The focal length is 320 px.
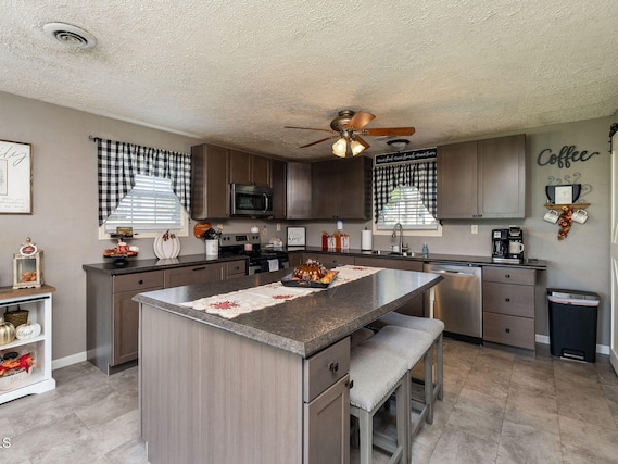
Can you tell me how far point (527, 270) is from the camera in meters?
3.25

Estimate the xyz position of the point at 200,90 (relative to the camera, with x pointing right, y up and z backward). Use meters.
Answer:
(-0.88, 1.14, -2.57)

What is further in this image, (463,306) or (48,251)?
(463,306)

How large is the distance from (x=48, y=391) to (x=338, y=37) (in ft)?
10.8

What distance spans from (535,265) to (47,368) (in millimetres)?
4440

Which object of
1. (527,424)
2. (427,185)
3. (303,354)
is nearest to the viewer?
(303,354)

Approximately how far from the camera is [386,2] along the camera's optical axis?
158cm

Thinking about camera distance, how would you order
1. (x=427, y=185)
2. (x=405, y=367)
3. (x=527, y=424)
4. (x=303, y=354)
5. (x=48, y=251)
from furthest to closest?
(x=427, y=185) → (x=48, y=251) → (x=527, y=424) → (x=405, y=367) → (x=303, y=354)

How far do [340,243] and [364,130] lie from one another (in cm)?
258

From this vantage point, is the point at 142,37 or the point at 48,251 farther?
the point at 48,251

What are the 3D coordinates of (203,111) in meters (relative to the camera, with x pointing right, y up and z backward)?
(-1.01, 1.16, -3.04)

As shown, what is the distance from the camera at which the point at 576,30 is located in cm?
183

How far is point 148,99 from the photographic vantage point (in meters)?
2.75

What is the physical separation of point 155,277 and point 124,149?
1.40 metres

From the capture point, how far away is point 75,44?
1.87m

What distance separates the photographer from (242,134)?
12.6ft

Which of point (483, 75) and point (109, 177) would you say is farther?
point (109, 177)

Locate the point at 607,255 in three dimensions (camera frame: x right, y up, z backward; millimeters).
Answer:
(2984, -239, -3287)

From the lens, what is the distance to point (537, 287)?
357cm

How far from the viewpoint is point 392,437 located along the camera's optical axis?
1939mm

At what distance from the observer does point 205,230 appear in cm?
408

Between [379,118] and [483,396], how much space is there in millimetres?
2574

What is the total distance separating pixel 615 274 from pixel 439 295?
4.92 ft
